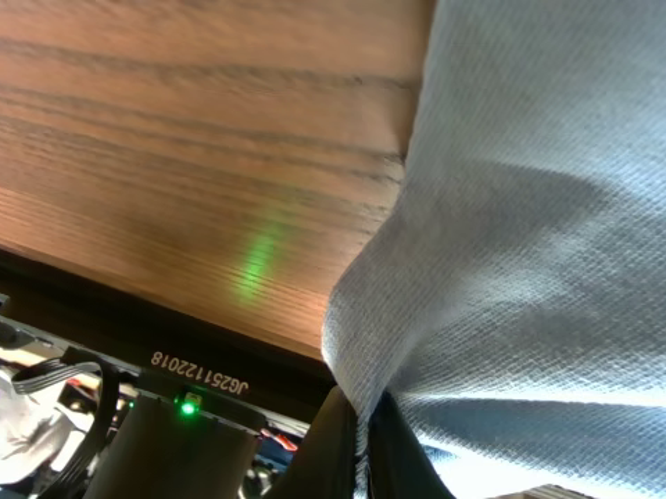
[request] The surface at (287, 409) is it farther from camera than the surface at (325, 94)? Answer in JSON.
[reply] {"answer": true}
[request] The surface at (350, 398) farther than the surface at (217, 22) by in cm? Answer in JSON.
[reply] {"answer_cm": 2.6}
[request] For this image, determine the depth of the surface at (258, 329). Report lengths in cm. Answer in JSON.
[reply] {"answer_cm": 19.9}
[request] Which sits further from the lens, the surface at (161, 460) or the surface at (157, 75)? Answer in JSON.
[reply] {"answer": "surface at (161, 460)"}
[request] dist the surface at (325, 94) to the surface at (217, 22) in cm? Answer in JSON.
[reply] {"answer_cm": 1.7}
